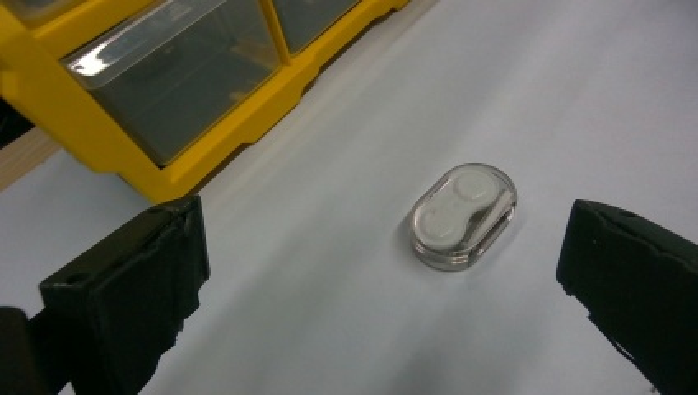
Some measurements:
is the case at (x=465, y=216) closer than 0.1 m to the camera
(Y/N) N
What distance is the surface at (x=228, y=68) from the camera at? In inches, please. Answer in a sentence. Seen from the camera, the surface at (x=228, y=68) lies at a depth of 9.1 in.
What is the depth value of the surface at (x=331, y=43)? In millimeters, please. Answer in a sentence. The depth of the surface at (x=331, y=43) is 285 mm.
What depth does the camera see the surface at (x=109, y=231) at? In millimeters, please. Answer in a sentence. The surface at (x=109, y=231) has a depth from the camera of 237 mm.
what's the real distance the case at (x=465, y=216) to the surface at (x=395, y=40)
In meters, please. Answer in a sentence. A string stretched from the case at (x=465, y=216) to the surface at (x=395, y=40) would measure 0.192 m.
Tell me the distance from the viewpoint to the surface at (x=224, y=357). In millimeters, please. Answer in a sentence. From the lens, the surface at (x=224, y=357) is about 179 mm away.
